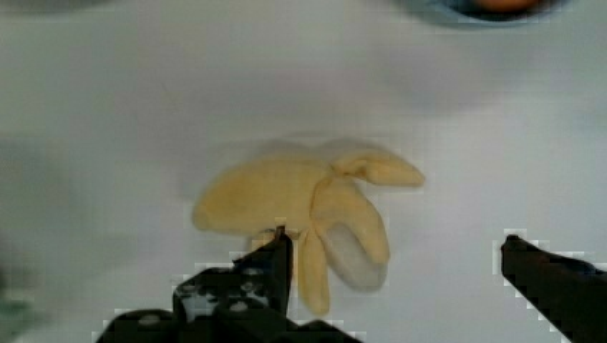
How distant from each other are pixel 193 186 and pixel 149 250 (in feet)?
0.15

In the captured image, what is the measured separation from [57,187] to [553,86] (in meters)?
0.32

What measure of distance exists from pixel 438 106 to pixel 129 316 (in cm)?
22.7

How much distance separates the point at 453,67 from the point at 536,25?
2.41 inches

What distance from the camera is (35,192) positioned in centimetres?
27.6

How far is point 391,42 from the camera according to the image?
0.28m

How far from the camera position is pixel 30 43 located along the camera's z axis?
0.950 ft

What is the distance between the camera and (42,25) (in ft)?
0.95

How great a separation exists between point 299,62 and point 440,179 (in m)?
0.12

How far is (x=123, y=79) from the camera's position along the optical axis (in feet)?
0.94

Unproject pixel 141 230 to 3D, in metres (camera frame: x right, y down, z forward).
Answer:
(-0.103, 0.039, 0.271)

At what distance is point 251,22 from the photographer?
287 mm

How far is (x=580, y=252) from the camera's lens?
0.26 metres

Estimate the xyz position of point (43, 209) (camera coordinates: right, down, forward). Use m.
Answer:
(-0.165, 0.026, 0.274)

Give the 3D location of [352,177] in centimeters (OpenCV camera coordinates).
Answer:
(2.6, 0.7, 27.2)

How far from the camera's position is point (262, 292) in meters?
0.11

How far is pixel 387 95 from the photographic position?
0.910ft

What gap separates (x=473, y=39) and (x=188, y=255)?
8.77 inches
